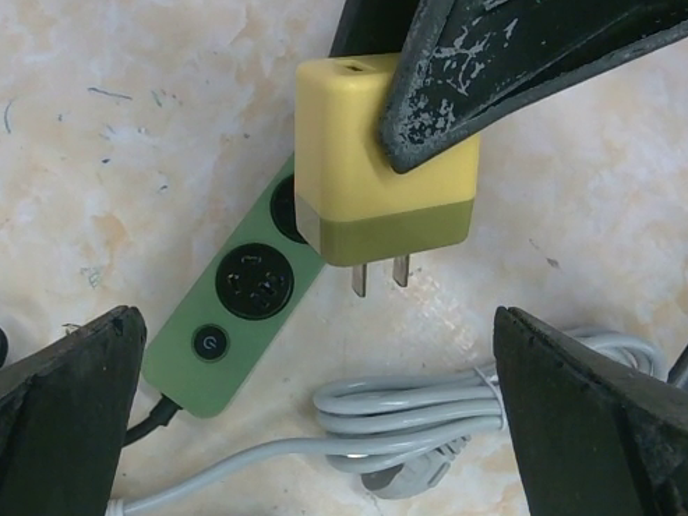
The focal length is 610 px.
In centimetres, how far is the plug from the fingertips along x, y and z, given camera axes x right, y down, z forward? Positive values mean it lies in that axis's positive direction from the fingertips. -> (1.2, -3.7, -1.6)
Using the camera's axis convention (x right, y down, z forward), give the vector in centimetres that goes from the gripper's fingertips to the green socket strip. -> (-3.0, 0.1, 13.5)
